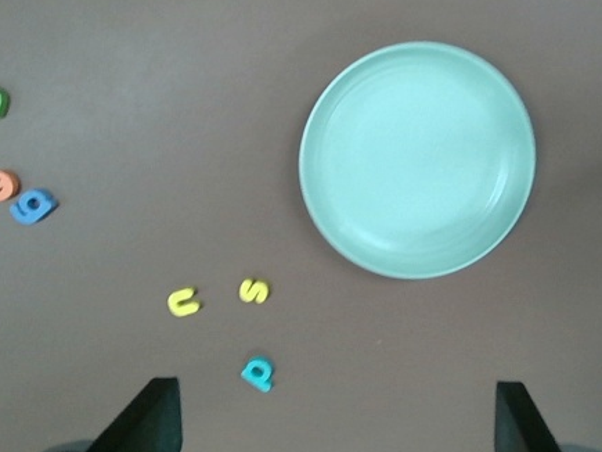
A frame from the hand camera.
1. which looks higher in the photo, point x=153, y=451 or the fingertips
the fingertips
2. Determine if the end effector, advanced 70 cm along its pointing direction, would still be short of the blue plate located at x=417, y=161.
no
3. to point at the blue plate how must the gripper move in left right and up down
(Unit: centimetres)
right: 4.8 and up: 5.5
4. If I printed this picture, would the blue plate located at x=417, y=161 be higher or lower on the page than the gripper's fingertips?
higher
